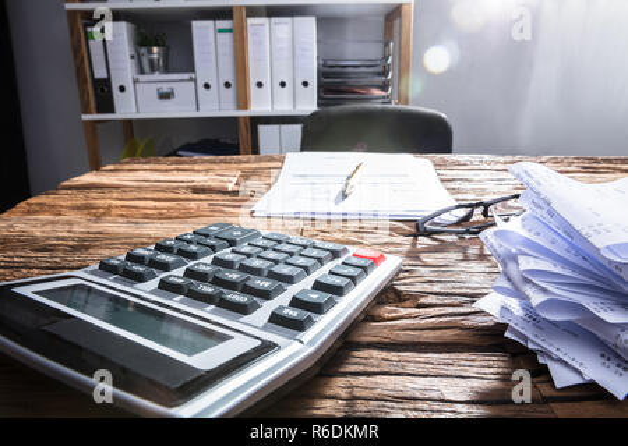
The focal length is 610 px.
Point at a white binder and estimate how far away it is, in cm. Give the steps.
Position in the image: (282, 63)
Edge pixels: (281, 17), (283, 109)
Size in pixels = √((283 - 281)² + (109 - 17)²) = 92 px
Physical size ≈ 30.2 cm
Depth = focal length · physical size / size in pixels = 610 · 30.2 / 92 = 200.2 cm
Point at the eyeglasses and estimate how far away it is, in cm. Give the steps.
Position in the image: (466, 215)
Edge pixels: (409, 234), (522, 211)
Size in pixels = √((522 - 409)² + (234 - 211)²) = 115 px
Physical size ≈ 15.0 cm
Depth = focal length · physical size / size in pixels = 610 · 15.0 / 115 = 79.6 cm
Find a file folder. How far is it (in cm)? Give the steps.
Position in the image: (304, 63)
Edge pixels: (304, 17), (306, 109)
Size in pixels = √((306 - 304)² + (109 - 17)²) = 92 px
Physical size ≈ 30.0 cm
Depth = focal length · physical size / size in pixels = 610 · 30.0 / 92 = 198.9 cm
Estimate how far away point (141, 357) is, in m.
0.44
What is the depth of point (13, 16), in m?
2.39
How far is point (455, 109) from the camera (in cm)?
249.0
